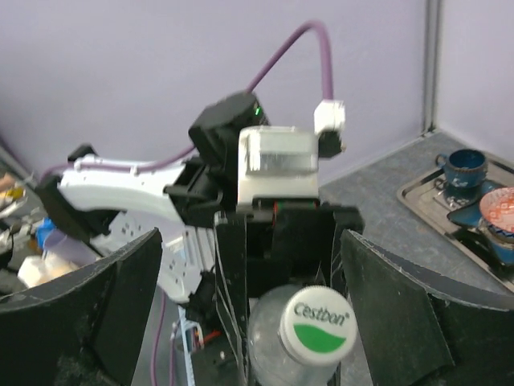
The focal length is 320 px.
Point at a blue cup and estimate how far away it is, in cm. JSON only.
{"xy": [464, 168], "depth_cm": 73.3}
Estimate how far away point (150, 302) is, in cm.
13.2
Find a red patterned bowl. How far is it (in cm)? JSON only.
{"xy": [496, 204], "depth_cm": 62.6}
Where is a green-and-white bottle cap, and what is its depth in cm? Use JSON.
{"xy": [318, 322], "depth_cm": 13.4}
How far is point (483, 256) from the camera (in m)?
0.597
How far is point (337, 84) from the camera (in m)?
0.801
